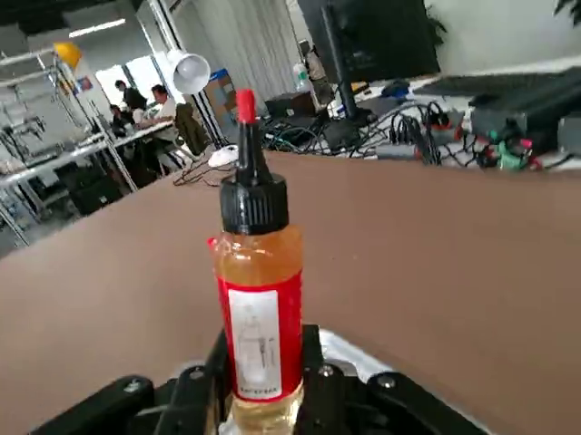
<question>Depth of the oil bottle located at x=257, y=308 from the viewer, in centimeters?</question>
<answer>The range from the camera to the oil bottle located at x=257, y=308 is 11.0cm.</answer>
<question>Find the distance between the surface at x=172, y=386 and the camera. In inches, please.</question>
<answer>The distance from the camera to the surface at x=172, y=386 is 4.2in.</answer>
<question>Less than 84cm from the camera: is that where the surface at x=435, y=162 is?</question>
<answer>yes</answer>
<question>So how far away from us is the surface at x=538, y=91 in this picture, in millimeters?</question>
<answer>The surface at x=538, y=91 appears at a camera distance of 611mm.</answer>
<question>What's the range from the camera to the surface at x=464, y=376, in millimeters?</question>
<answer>The range from the camera to the surface at x=464, y=376 is 268mm.</answer>
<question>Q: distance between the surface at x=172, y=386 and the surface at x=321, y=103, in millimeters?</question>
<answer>The 3D distance between the surface at x=172, y=386 and the surface at x=321, y=103 comes to 1199mm.</answer>
